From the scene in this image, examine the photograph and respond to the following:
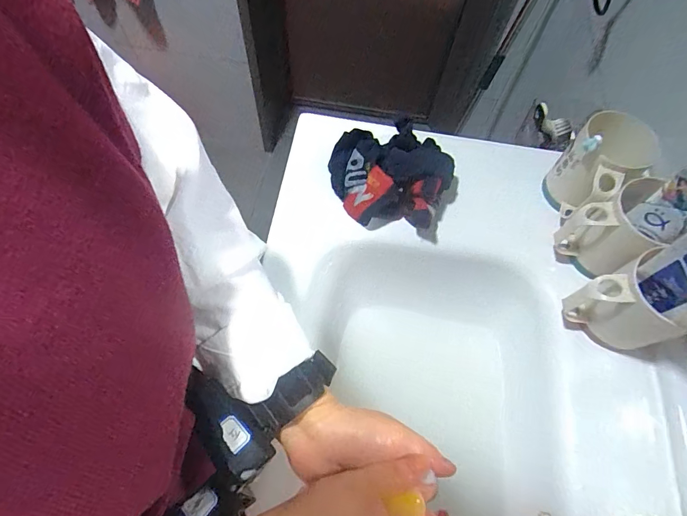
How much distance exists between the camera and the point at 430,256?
19.27 inches

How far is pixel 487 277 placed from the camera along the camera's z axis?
48.4 centimetres

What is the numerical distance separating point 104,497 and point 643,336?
0.449 meters

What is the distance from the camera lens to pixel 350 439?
27.1 centimetres

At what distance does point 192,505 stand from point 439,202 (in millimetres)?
383

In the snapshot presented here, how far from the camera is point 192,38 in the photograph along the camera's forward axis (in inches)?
43.56

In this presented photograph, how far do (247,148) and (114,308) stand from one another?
52.86 inches

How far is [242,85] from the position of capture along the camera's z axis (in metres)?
1.223

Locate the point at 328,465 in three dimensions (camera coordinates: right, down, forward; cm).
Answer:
(-1.0, 14.4, 27.2)

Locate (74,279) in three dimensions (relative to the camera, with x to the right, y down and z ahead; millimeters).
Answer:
(-111, 9, 160)

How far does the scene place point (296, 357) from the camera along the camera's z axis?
28.3 centimetres

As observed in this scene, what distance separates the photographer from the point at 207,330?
0.936 feet

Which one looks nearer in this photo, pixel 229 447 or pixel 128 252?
pixel 128 252

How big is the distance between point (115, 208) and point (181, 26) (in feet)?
3.704

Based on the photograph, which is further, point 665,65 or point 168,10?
point 168,10

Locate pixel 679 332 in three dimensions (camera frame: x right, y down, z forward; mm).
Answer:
(301, 67, 349)

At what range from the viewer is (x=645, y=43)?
2.263ft

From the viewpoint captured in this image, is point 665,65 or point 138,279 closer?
point 138,279

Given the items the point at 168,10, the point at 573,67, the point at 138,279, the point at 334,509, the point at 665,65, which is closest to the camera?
the point at 138,279

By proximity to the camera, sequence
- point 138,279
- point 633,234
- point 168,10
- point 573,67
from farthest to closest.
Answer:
point 168,10, point 573,67, point 633,234, point 138,279

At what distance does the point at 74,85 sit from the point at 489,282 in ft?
1.469

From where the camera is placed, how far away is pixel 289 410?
10.70 inches

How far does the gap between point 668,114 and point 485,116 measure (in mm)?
493
